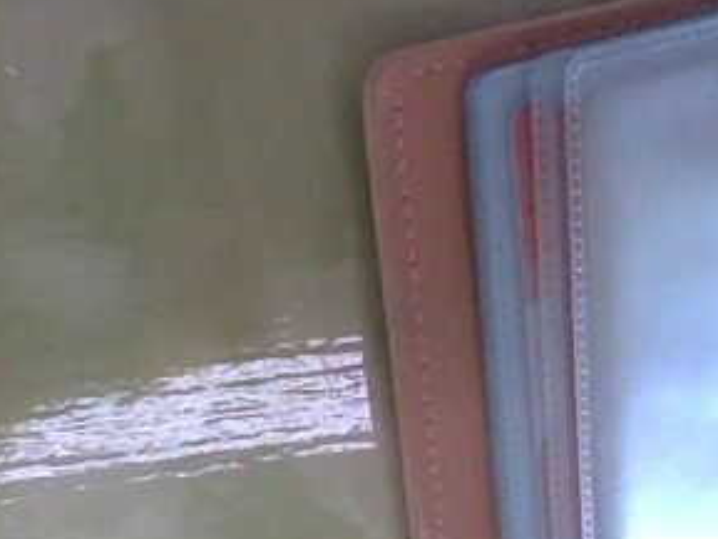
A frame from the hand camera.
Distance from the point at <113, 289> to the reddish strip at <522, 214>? approximately 54 mm
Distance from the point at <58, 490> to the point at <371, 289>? approximately 49 mm
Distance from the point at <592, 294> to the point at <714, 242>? approximately 20 mm
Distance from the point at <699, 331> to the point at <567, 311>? approximately 22 mm
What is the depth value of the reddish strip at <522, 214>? approximately 130 mm
